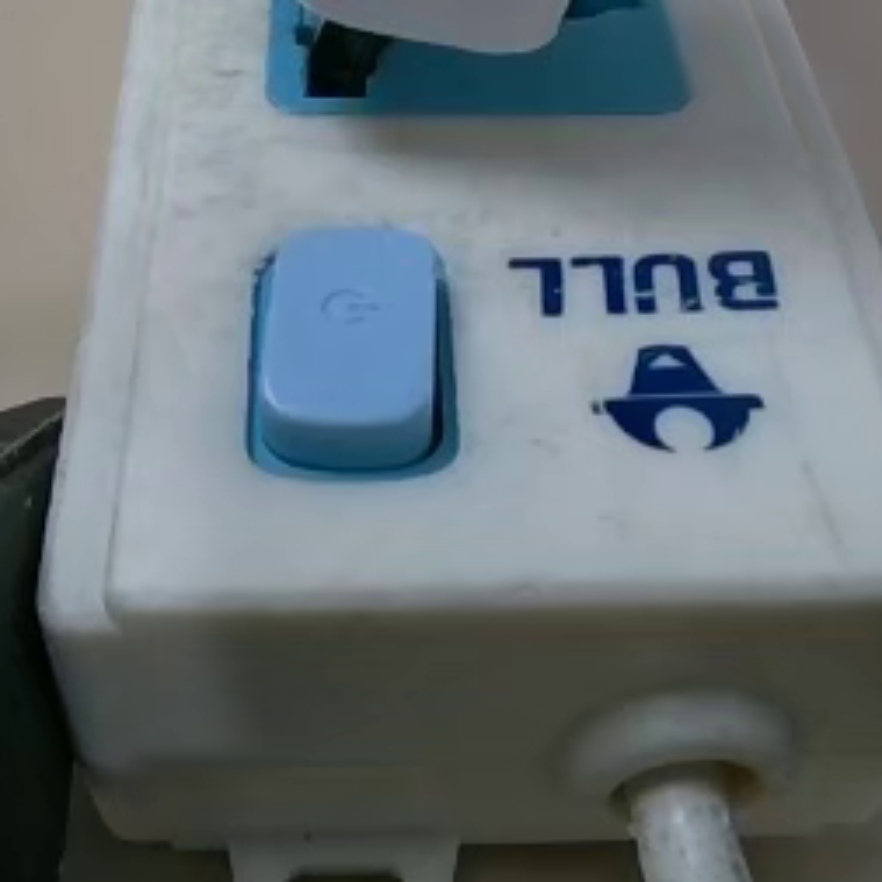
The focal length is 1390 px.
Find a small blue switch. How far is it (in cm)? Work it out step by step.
Pixel: (350, 294)
Edge pixels: (259, 348), (437, 348)
Span in the image = 437 - 259 = 178 px
Physical span ≈ 1.0 cm
Distance from the camera = focal length × physical span / span in the image = 1390 × 1.0 / 178 = 7.8 cm
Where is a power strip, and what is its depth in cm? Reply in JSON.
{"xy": [514, 475], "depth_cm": 7.8}
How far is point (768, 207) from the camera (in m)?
0.094
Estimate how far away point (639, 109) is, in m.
0.100
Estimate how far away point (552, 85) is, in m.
0.102
